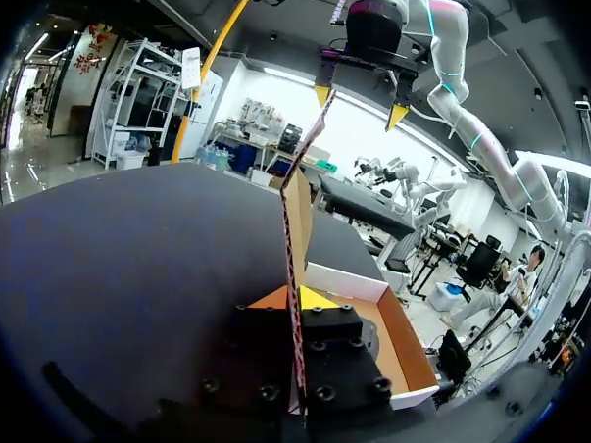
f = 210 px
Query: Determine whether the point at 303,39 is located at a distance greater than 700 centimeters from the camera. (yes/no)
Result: No.
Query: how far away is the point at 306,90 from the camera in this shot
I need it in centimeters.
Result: 415.0 centimeters.
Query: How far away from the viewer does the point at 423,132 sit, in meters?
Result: 3.913 meters.
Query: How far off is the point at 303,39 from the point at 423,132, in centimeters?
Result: 348.4 centimeters.
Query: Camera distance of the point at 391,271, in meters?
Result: 1.658 meters.
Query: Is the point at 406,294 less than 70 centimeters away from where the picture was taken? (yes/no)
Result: No.
